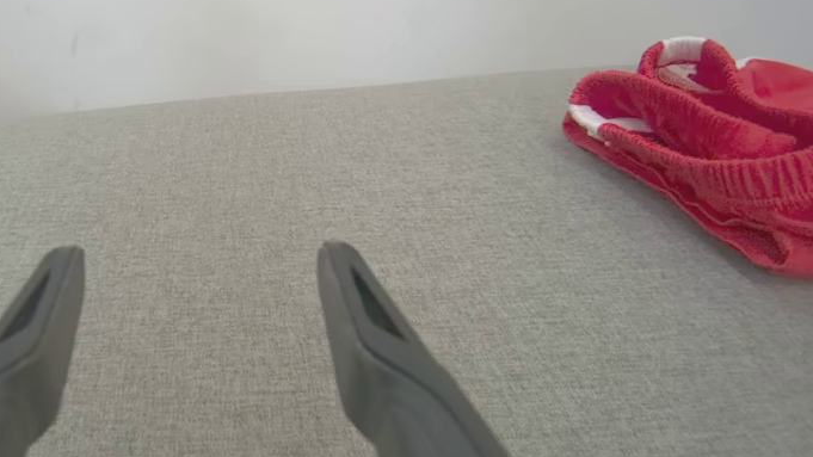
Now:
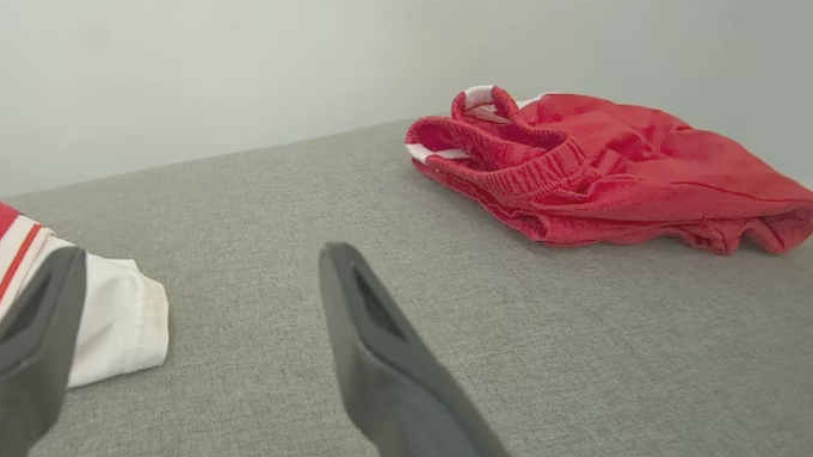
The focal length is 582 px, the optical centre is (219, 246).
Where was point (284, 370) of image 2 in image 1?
hidden
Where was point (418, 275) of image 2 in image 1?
[592, 293]
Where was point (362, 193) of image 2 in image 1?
[497, 163]
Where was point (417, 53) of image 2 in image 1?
out of view
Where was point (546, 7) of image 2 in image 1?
out of view
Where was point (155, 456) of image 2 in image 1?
out of view
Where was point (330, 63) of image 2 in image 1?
out of view
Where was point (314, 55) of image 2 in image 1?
out of view
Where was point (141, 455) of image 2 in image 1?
out of view
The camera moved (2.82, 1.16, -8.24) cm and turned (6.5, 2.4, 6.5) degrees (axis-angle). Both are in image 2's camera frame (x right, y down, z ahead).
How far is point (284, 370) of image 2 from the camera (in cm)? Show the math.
Same point in image 1: hidden, so can't triangulate
Depth by eye ≈ 25.2 cm
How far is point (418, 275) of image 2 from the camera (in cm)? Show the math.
Same point in image 1: (592, 293)
Lens distortion: small
With the camera's turn undone = (592, 293) rotated by (-6.5, -2.4, -6.5) degrees = (569, 317)
Parallax in x = 569 - 418 = 151 px
Pixels from centre = 569 - 219 = 350 px
Depth = (focal length * move right - pixels from centre * move ahead) / parallax = (582 * 2.82 - 350 * (-8.24)) / 151 = (1641.24 - (-2884)) / 151 = 4525.24 / 151 = 30.0 cm
